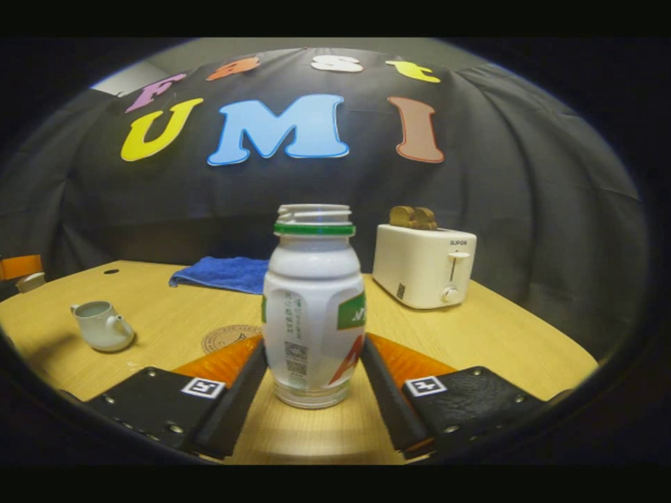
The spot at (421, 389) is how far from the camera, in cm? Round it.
The distance from the camera to the spot at (421, 389) is 7 cm.
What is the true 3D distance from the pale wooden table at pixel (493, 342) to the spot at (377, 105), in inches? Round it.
In the real scene, the pale wooden table at pixel (493, 342) and the spot at (377, 105) are separated by 25 in, point to point.
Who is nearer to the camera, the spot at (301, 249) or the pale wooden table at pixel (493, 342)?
Of the spot at (301, 249) and the pale wooden table at pixel (493, 342), nearest the camera position is the spot at (301, 249).
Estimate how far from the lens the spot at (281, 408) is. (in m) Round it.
The spot at (281, 408) lies at roughly 0.13 m from the camera.
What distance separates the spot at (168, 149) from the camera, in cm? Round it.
From the viewpoint of this photo, the spot at (168, 149) is 52 cm away.
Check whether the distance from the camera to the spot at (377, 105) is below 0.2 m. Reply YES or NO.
NO
